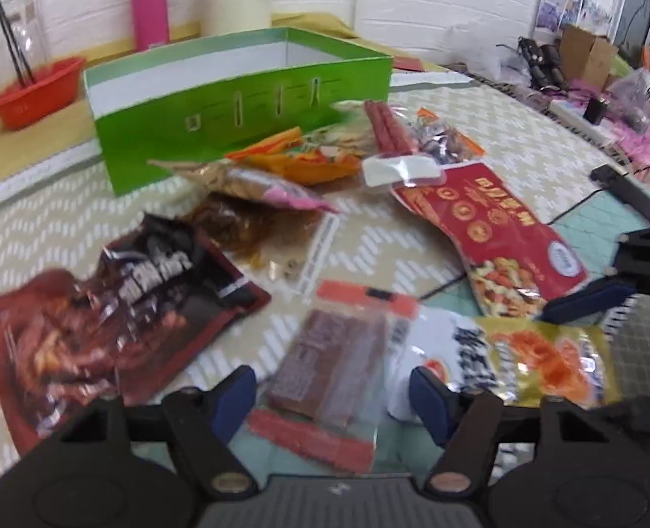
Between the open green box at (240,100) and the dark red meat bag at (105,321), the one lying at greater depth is the open green box.
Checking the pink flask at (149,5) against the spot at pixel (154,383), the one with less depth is the spot at pixel (154,383).
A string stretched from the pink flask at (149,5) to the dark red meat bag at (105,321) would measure 23.0in.
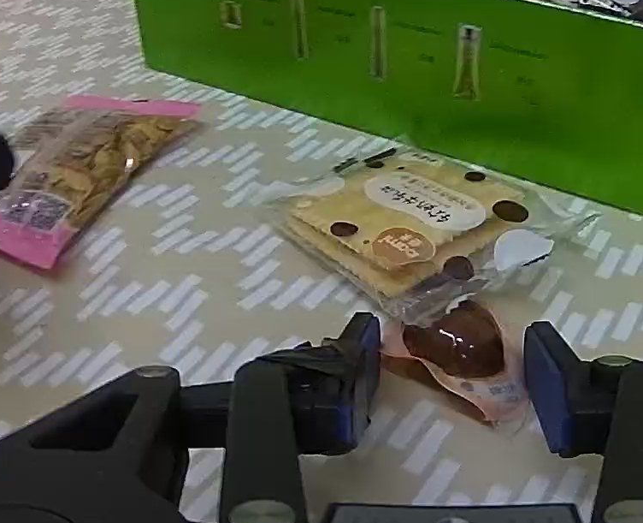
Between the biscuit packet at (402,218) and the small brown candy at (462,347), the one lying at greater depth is the biscuit packet.
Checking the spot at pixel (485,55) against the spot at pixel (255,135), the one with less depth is the spot at pixel (485,55).
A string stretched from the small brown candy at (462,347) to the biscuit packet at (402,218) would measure 2.3in.
